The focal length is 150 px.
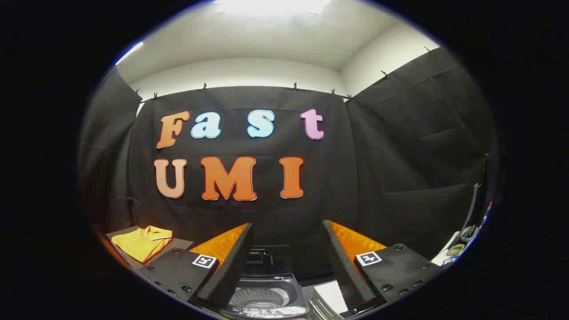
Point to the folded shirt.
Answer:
[143,242]

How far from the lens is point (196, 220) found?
769 mm

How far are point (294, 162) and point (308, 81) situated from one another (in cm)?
134.8

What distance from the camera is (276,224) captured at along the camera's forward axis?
885 mm

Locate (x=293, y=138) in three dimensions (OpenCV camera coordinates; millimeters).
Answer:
(38, -232, 1052)

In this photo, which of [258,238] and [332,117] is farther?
[332,117]

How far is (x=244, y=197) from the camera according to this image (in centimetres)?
86.9

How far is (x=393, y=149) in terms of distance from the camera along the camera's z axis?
2.678 feet

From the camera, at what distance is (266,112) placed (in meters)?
1.055

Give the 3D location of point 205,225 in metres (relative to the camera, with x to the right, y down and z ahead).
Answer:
(-0.551, 0.449, 0.775)

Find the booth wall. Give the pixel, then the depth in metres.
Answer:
(400, 178), 0.742 metres

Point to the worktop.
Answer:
(180, 243)

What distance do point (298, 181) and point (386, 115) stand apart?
35.13 inches

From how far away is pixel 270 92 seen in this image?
1113 mm

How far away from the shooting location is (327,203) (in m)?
1.005

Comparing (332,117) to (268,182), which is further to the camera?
(332,117)

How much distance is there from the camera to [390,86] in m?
0.777

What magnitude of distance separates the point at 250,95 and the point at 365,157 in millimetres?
1106

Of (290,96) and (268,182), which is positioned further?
(290,96)

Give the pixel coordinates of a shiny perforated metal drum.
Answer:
(261, 297)

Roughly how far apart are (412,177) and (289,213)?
33.57 inches
